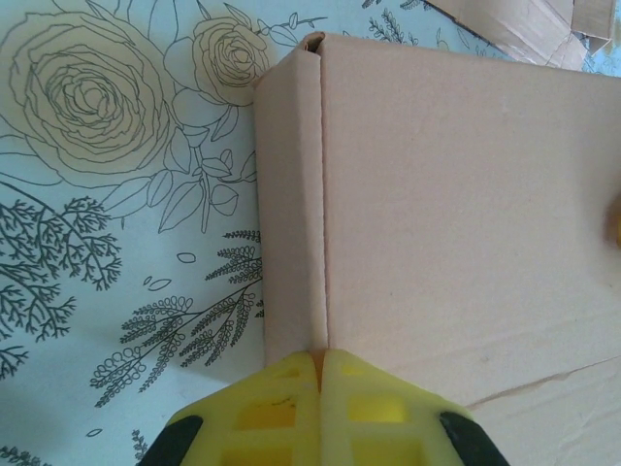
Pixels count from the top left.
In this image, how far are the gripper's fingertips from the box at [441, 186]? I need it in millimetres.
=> 67 mm
